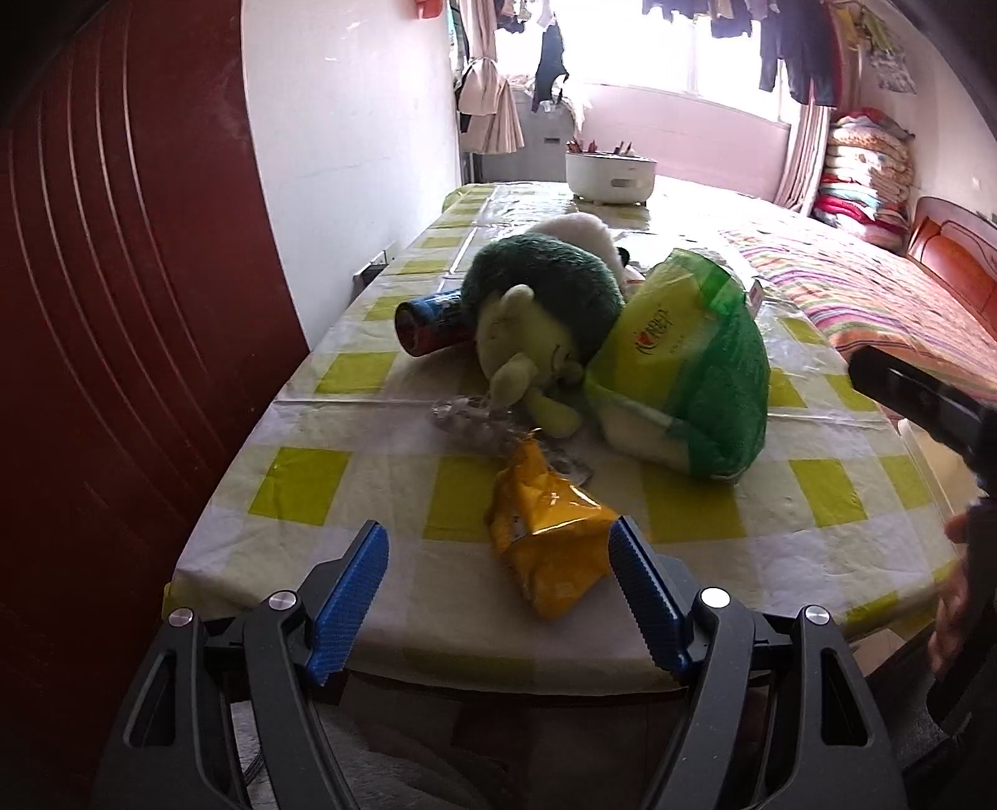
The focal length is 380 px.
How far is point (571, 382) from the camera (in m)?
0.221
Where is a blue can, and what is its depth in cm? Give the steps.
Location: (430, 321)
Edge pixels: (424, 296), (436, 351)
Size in the image = sqrt((436 - 424)**2 + (351 - 296)**2) = 56 px
Actual size ~ 4.0 cm
Distance from the camera = focal length * actual size / size in the image = 380 * 4.0 / 56 = 27.1 cm
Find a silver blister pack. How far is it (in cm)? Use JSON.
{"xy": [474, 424], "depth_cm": 20.8}
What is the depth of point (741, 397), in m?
0.173
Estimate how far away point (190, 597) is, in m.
0.152
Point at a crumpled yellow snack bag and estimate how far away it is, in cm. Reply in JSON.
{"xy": [549, 536], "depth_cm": 12.8}
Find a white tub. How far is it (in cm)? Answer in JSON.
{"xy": [611, 178], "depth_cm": 66.9}
